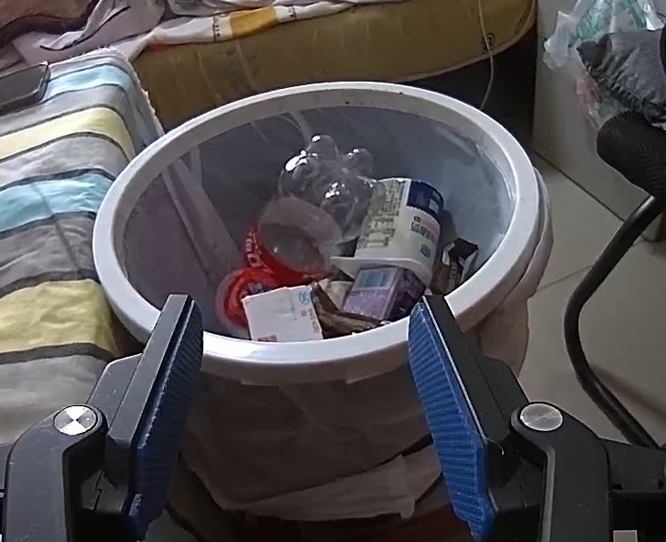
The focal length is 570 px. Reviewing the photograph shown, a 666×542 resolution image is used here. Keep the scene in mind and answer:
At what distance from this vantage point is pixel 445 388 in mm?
97

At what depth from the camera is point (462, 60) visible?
0.995m

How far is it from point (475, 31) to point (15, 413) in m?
0.997

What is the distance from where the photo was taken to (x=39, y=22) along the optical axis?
837 mm

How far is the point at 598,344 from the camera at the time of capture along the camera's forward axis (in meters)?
0.800

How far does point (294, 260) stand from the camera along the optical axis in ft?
1.164

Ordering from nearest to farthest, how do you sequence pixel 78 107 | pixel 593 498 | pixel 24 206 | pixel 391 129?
pixel 593 498, pixel 24 206, pixel 391 129, pixel 78 107

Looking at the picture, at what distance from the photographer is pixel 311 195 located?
1.057 ft

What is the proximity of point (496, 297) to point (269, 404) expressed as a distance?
10.6cm

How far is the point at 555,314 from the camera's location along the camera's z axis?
33.75 inches

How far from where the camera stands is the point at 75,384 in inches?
8.66

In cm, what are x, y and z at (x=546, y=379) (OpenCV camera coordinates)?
(31.2, 16.7, 78.2)

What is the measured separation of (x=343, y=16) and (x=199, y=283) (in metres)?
0.686

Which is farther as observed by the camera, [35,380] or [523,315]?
[523,315]

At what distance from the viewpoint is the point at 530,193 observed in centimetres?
26.9

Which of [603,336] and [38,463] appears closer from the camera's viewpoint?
[38,463]

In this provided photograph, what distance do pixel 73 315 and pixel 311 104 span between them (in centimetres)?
22.3

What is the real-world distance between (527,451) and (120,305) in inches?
8.09

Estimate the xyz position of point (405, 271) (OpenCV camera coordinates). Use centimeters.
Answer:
(4.2, 0.1, 32.6)

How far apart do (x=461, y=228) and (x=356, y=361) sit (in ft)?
0.545

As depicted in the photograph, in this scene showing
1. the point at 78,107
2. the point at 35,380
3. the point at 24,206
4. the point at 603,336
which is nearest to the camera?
the point at 35,380

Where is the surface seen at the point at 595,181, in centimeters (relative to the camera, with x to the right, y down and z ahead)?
(51.3, -15.7, 101.0)

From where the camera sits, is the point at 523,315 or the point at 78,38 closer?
the point at 523,315
